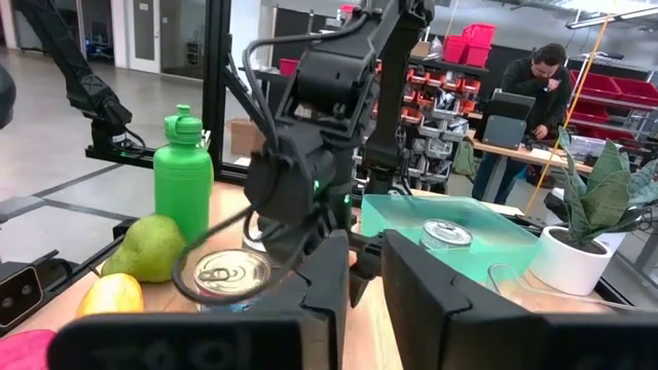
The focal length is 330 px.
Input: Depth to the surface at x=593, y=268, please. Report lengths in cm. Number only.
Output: 50.1
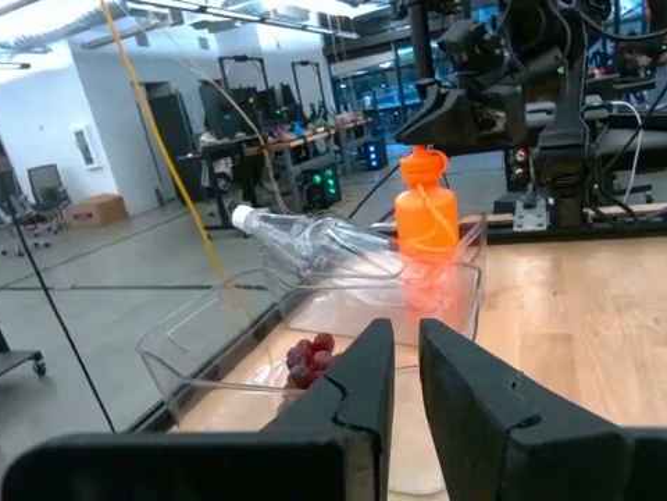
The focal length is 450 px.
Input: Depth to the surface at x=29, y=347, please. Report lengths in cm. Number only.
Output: 307.1
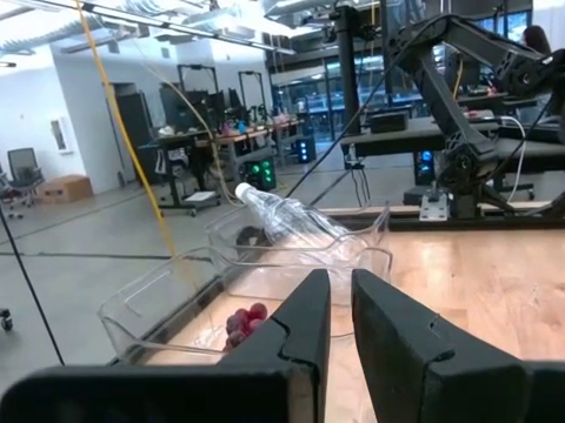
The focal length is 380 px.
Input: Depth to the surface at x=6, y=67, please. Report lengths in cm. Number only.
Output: 585.9
